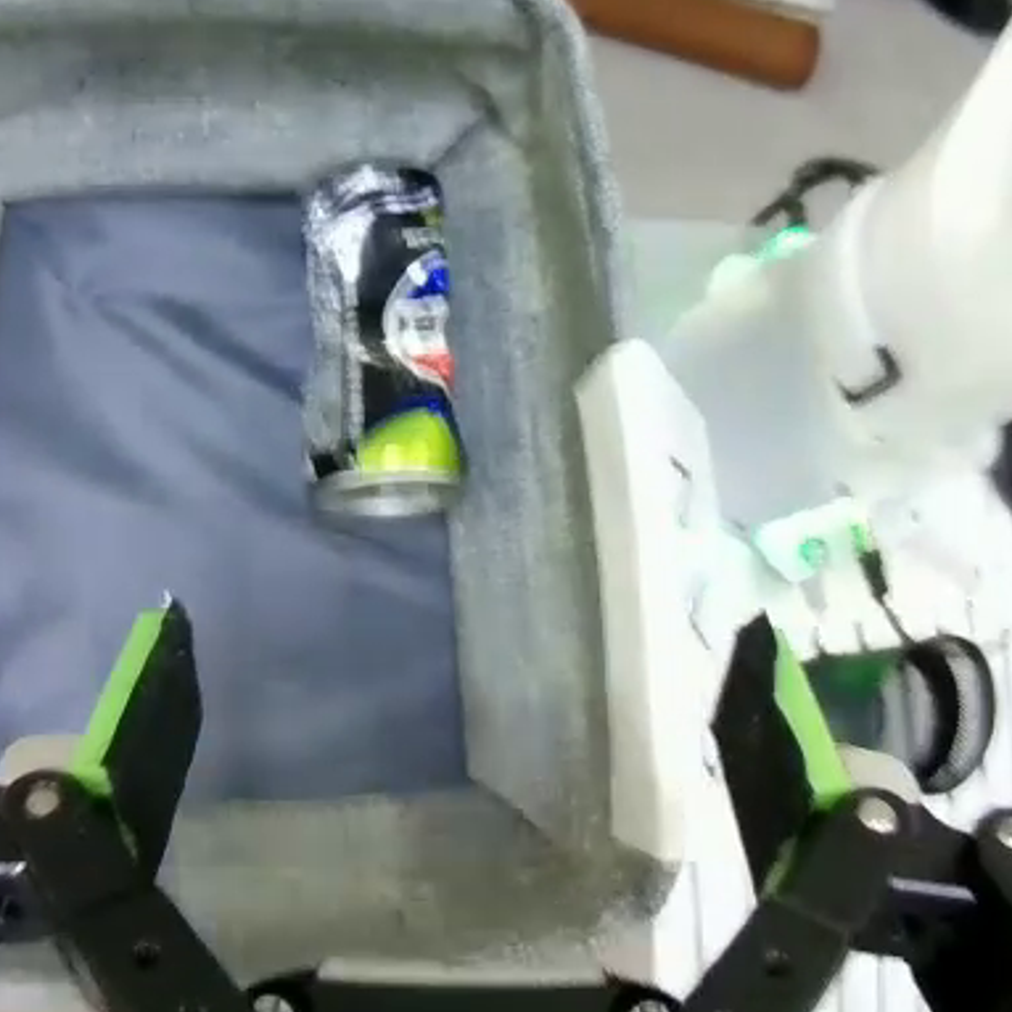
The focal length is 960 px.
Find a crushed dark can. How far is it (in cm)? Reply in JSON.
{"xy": [379, 358], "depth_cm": 29.3}
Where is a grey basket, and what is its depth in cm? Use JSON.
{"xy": [202, 14], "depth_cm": 28.7}
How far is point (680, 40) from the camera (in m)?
1.47
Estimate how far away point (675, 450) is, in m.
0.25
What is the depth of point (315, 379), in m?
0.30
